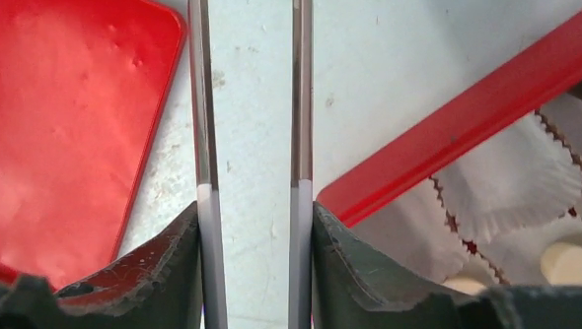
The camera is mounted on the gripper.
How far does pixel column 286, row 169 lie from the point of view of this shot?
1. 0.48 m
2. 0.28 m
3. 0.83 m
2

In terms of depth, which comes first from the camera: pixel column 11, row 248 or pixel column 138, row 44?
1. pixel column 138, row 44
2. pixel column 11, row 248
1

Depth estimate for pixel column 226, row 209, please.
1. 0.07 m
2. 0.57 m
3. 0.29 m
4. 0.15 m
3

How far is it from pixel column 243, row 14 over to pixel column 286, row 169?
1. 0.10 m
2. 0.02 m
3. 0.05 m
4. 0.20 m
1

